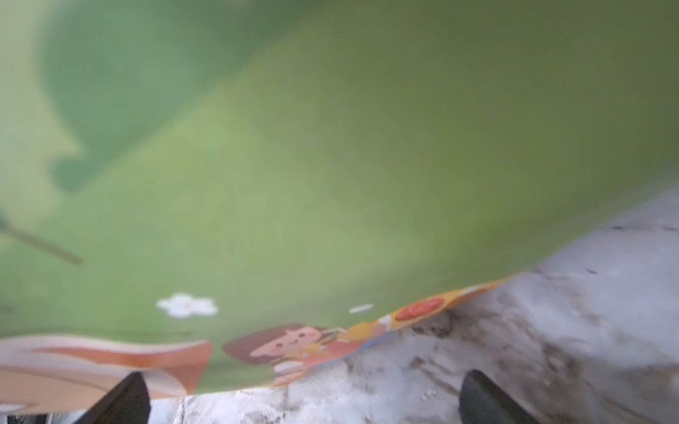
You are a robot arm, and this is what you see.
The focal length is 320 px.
From where the picture was taken, the point at (453, 397) is about 0.127 m away.
The estimated depth of the point at (554, 257) from the camera is 0.132 m.
From where the picture was taken, the point at (385, 350) is about 0.150 m away.
The range from the camera to the point at (421, 359) is 0.140 m.
